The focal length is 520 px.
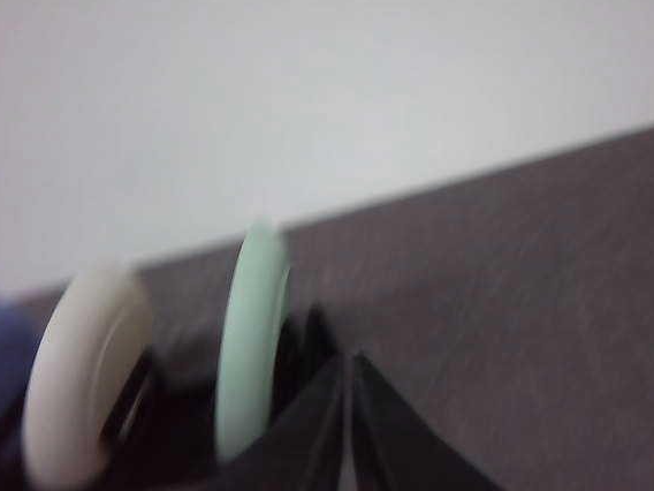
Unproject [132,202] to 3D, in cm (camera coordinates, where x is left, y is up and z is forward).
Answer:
(30.1, 6.7, 82.5)

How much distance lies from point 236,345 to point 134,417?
21.0cm

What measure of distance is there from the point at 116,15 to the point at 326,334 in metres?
0.512

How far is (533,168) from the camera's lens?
738 mm

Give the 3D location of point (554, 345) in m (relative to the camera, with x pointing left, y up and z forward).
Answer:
(-0.198, -0.087, 0.447)

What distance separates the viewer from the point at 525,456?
1.206ft

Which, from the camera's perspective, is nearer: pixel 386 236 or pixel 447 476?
pixel 447 476

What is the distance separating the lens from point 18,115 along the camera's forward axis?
2.506 feet

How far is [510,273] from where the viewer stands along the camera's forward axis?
551 mm

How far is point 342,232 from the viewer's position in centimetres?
75.4

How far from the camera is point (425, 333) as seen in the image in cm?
51.3

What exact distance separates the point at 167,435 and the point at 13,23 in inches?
22.62

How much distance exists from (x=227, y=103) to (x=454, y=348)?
47.3 cm

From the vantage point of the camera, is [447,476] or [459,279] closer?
[447,476]

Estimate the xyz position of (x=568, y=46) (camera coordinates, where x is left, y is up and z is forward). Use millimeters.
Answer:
(-322, 265, 689)

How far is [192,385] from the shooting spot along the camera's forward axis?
56.0 centimetres

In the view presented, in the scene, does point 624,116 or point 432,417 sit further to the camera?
point 624,116

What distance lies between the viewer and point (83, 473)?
397mm

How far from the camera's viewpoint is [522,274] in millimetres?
543

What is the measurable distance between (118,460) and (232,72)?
506 mm

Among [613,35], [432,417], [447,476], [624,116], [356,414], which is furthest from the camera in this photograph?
[624,116]

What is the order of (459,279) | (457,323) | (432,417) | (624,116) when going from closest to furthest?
(432,417) → (457,323) → (459,279) → (624,116)

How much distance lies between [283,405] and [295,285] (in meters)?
0.284
